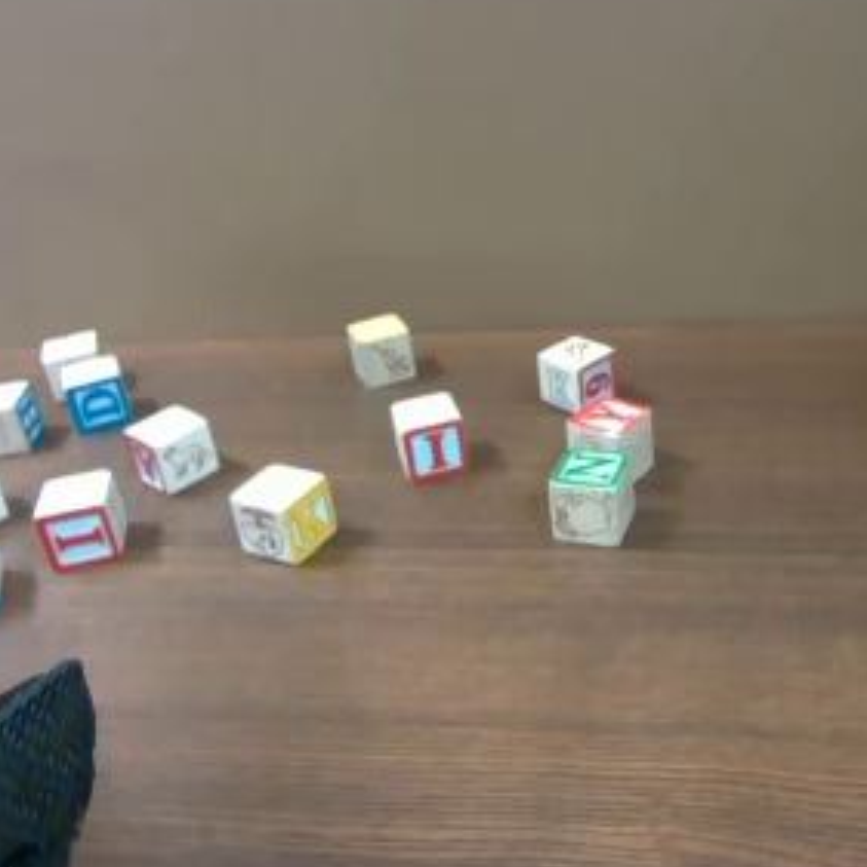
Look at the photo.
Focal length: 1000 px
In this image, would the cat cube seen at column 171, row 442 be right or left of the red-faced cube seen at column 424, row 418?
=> left
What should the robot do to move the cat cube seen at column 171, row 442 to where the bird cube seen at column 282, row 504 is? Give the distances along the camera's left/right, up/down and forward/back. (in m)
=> 0.07 to the right, then 0.02 down, then 0.06 back
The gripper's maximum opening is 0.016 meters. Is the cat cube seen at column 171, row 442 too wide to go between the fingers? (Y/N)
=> Y
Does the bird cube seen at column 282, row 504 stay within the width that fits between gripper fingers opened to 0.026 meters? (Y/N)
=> N
